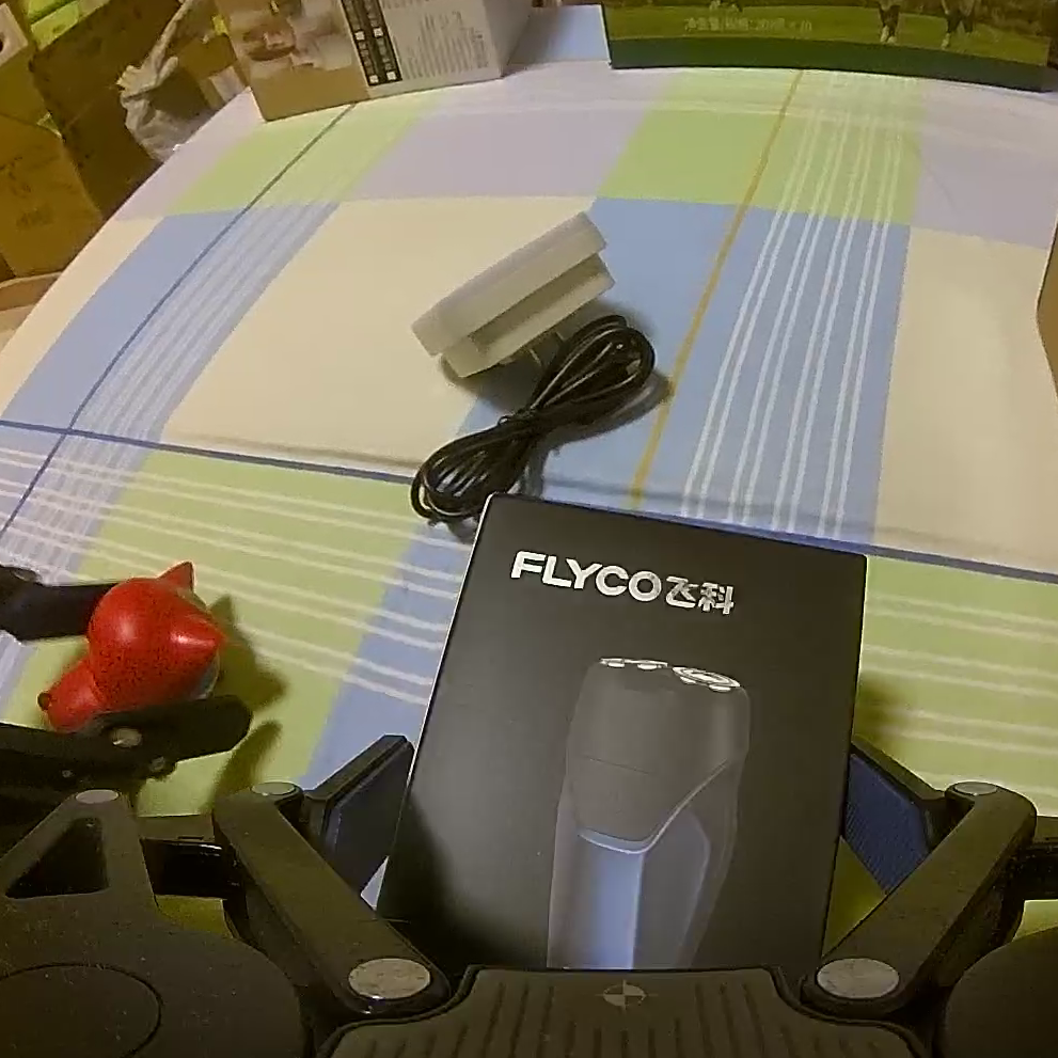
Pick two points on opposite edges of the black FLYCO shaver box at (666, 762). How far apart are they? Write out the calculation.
Real span ≈ 6.9 cm
Endpoints: (426, 723), (842, 792)
Apparent span = √((842 - 426)² + (792 - 723)²) = 422 px
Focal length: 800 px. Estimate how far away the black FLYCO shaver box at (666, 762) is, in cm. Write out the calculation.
Depth = focal length × real span / apparent span = 800 × 6.9 / 422 = 13.1 cm
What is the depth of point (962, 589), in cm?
22.2
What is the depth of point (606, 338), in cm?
26.1
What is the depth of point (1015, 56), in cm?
36.2
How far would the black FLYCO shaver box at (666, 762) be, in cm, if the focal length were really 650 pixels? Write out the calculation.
Depth = focal length × real span / apparent span = 650 × 6.9 / 422 = 10.6 cm
